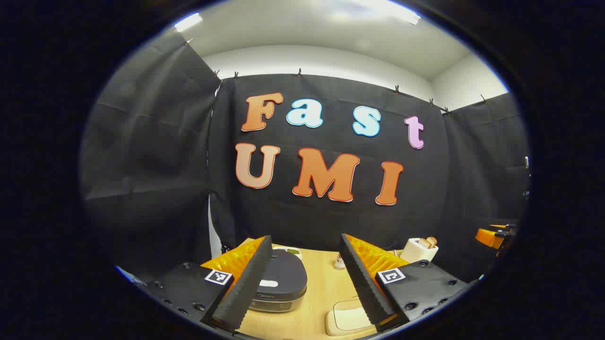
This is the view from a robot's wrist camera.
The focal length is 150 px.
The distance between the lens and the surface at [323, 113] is 0.89 metres.
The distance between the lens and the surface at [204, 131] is 0.90 metres.
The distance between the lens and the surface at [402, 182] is 0.82 metres.
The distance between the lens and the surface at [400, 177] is 0.82 metres.
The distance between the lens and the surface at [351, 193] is 0.86 metres.
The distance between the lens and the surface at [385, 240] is 0.82 metres.
